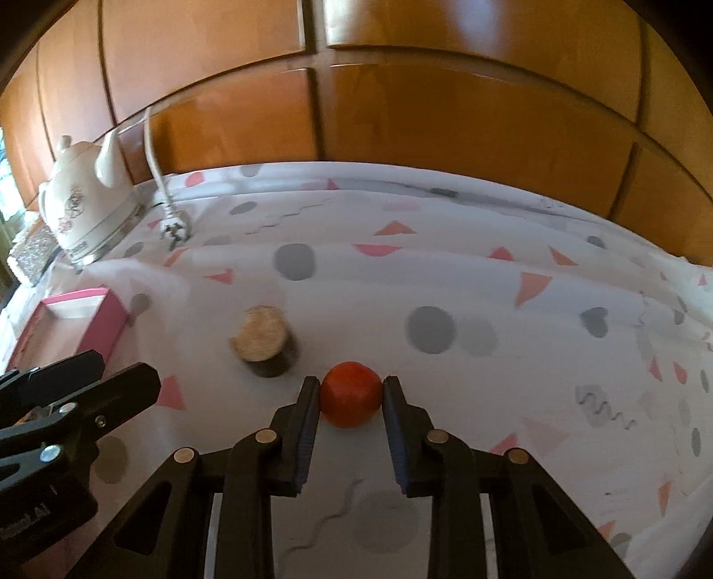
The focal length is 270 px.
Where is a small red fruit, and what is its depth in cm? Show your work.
Location: (351, 393)
Edges: (352, 360), (352, 428)
Apparent span = 428 − 360 = 68 px
Actual span ≈ 3.0 cm
Depth = focal length × actual span ÷ apparent span = 270 × 3.0 ÷ 68 = 11.9 cm
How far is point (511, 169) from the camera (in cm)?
23.7
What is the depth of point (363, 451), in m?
0.117
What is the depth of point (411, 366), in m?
0.145
